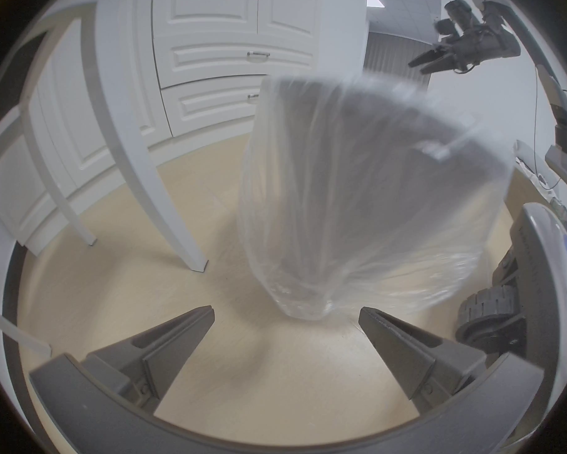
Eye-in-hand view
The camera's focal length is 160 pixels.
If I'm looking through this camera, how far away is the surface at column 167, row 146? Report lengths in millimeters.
approximately 497 millimeters
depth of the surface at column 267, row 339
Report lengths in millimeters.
approximately 187 millimeters
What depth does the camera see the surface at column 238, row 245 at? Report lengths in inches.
approximately 11.4 inches
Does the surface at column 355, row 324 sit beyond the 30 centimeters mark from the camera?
no
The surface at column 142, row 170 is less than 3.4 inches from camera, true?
no
